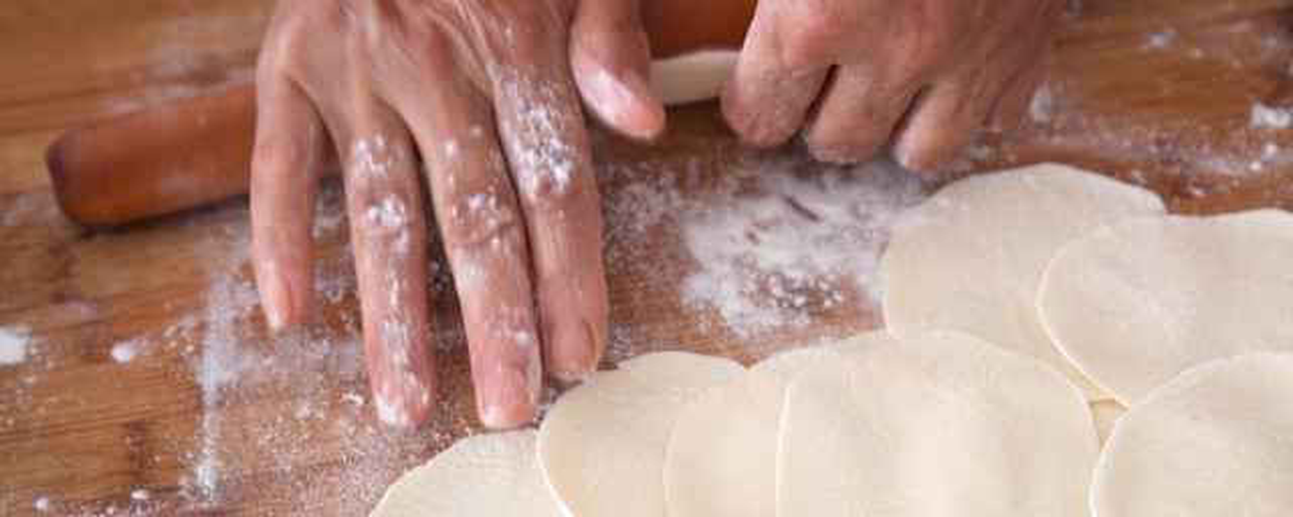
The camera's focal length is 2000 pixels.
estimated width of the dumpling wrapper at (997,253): 7 centimetres
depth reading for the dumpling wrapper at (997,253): 51 centimetres
